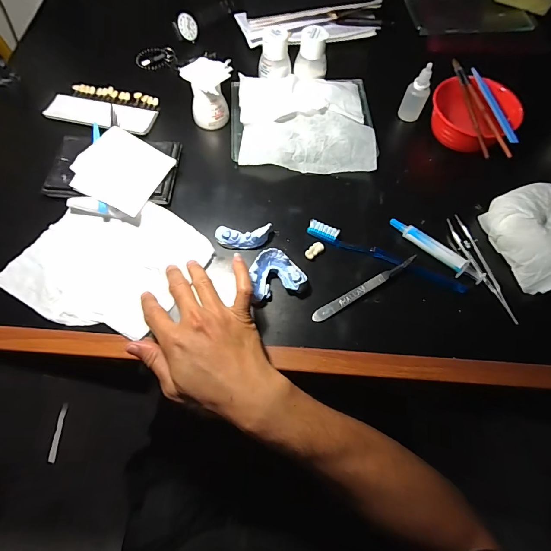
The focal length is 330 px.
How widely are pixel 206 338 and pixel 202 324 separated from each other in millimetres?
13

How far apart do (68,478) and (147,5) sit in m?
1.292

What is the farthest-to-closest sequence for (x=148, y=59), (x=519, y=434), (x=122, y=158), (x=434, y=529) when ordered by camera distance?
(x=519, y=434), (x=148, y=59), (x=122, y=158), (x=434, y=529)

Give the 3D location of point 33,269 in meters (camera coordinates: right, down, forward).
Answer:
(-0.275, -0.007, 0.370)

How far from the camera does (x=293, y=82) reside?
47.2 cm

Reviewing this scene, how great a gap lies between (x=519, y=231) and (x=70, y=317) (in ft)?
1.642

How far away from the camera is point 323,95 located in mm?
464

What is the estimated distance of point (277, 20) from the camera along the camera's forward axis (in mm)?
509

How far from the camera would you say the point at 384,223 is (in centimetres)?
40.3

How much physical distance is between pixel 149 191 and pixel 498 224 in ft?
1.356

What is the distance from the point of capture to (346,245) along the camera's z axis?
388 millimetres

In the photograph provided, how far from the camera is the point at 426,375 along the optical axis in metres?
0.330

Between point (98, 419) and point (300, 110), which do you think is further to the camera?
point (98, 419)

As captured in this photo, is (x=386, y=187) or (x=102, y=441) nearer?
(x=386, y=187)

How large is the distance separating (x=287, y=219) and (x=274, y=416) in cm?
23.0

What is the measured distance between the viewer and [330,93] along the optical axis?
0.465m

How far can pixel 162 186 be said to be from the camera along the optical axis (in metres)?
0.402

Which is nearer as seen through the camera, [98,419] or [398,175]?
[398,175]

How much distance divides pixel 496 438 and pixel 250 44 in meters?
1.327

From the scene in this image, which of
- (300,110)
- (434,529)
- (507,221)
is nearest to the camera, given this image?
(434,529)

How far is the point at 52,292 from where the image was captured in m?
0.357

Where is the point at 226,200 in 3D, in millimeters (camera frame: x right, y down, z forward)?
(-64, -97, 422)

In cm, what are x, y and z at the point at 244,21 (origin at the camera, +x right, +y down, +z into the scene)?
(-4.9, -40.5, 51.9)
